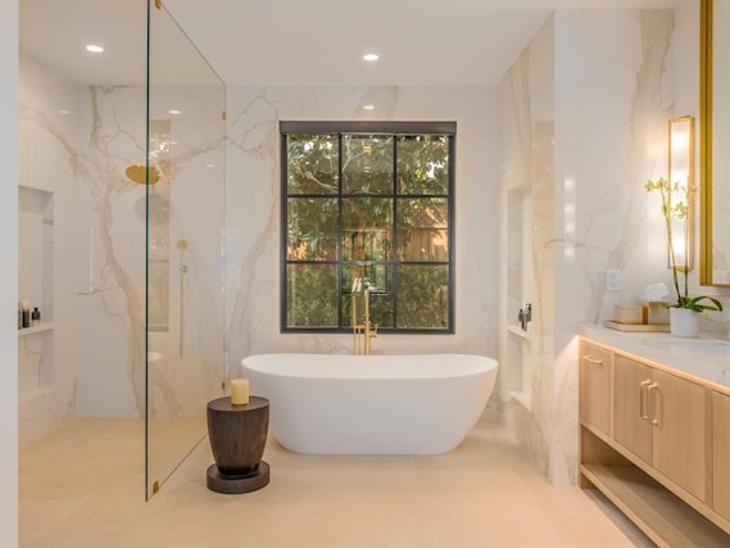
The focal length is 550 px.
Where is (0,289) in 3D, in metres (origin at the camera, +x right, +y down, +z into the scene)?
(-1.01, 0.04, 1.53)

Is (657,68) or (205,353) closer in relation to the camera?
(657,68)

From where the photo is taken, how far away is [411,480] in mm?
3214

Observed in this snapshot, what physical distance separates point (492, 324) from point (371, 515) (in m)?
2.16

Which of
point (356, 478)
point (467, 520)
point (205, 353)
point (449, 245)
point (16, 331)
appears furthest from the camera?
point (449, 245)

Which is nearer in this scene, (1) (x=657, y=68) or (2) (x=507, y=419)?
(1) (x=657, y=68)

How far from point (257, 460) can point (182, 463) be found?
0.66 metres

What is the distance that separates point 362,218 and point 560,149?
1892 millimetres

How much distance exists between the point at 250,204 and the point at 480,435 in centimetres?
256

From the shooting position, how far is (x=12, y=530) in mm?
1588

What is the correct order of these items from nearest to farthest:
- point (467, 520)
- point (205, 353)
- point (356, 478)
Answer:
point (467, 520), point (356, 478), point (205, 353)

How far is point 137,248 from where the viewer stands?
14.8 ft

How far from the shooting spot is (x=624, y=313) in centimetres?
295

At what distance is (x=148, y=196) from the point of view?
2.84m

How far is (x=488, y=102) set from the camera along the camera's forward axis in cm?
449

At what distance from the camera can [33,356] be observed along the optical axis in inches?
157

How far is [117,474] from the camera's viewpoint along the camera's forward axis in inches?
133

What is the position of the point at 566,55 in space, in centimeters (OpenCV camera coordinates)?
(115, -125, 313)

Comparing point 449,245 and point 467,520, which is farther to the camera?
point 449,245

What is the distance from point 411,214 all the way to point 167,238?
2110mm

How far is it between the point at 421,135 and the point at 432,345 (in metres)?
1.76

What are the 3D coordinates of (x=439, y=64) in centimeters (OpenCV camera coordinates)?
(54, -153, 401)

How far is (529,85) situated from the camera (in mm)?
3607
